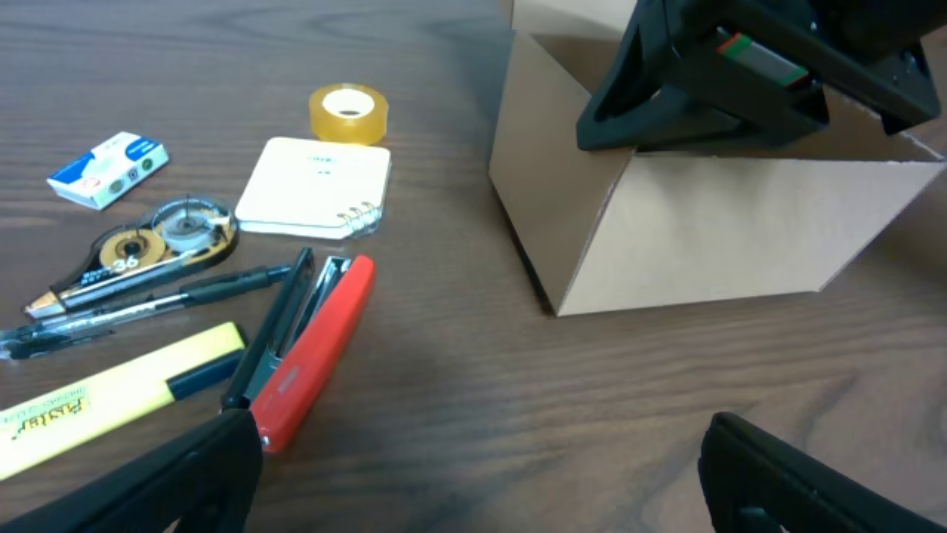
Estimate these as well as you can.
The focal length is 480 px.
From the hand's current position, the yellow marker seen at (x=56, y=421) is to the left.
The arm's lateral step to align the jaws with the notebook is 0.10 m to the left.
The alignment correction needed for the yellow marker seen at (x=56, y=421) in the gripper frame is 0.16 m to the left and 0.06 m down.
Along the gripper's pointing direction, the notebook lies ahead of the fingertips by 0.21 m.
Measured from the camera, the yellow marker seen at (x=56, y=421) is 0.19 m away.
